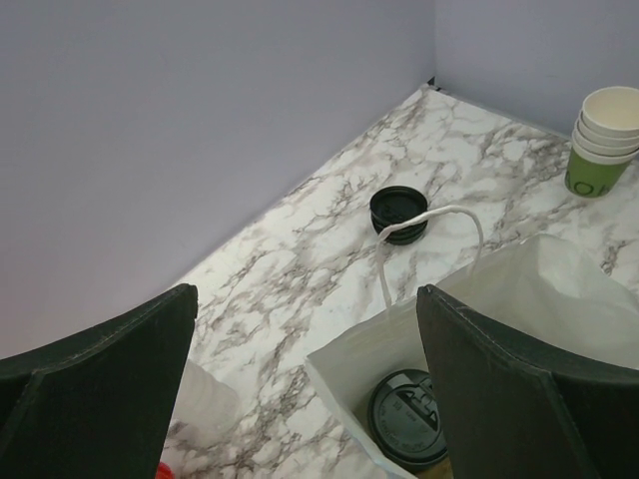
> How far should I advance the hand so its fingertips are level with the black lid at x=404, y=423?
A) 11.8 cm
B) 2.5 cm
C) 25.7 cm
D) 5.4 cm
B
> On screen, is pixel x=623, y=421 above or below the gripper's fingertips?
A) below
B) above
A
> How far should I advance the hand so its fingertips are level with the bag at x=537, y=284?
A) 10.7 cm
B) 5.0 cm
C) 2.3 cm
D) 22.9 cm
A
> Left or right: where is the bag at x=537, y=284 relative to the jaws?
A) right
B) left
A
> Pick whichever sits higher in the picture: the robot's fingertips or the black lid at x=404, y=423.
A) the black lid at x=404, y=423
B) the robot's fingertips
B
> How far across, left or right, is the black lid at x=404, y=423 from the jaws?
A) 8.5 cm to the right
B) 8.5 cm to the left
A
